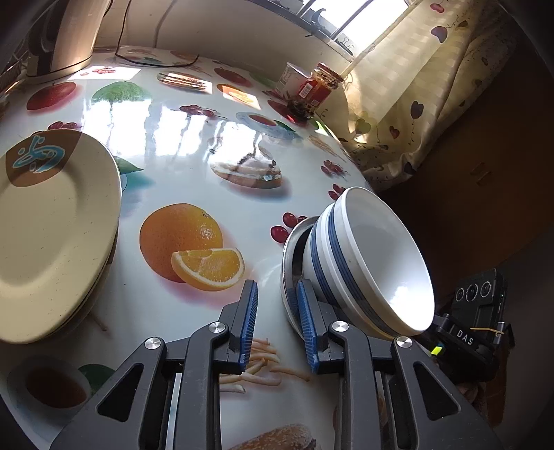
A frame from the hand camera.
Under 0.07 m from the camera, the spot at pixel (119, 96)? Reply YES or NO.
NO

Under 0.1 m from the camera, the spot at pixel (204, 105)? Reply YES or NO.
NO

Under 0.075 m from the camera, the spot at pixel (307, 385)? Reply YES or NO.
NO

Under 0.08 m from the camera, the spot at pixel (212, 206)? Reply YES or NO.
NO

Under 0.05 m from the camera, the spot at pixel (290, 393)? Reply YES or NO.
NO

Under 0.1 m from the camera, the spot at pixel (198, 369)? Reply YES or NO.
YES

